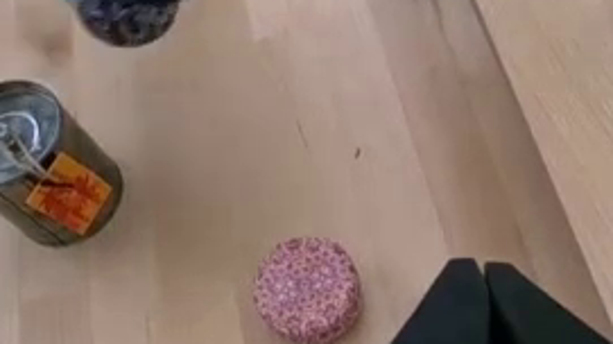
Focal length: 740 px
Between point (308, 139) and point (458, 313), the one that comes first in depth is point (458, 313).
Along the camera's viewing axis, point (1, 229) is 21.5 inches out.
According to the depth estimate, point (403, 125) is 20.4 inches from the camera.
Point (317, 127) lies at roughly 21.0 inches from the camera.
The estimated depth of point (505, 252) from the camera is 18.0 inches.
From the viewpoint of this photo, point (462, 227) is 18.6 inches away.
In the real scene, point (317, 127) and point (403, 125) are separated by 2.4 inches, point to point.
